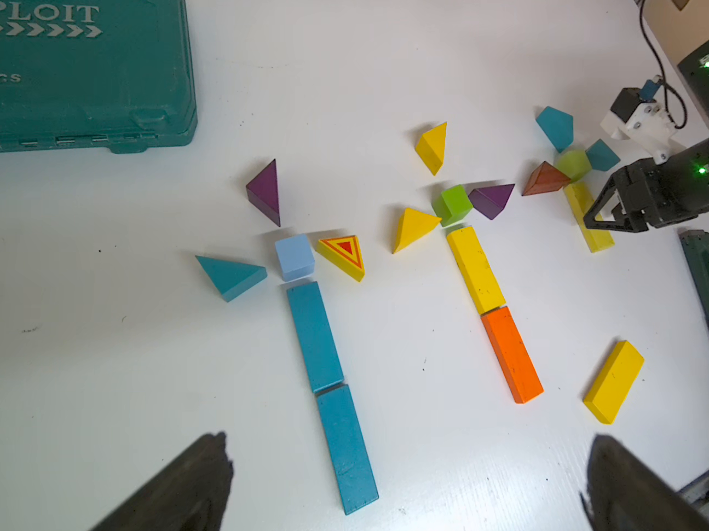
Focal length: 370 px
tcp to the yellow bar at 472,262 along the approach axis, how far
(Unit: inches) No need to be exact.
11 inches

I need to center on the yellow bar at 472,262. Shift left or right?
right

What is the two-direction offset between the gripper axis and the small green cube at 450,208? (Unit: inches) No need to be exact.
2 inches to the right, 2 inches down

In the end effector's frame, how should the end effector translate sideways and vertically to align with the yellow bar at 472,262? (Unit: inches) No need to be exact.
3 inches to the right, 4 inches down

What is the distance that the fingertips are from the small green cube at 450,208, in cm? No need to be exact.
32 centimetres

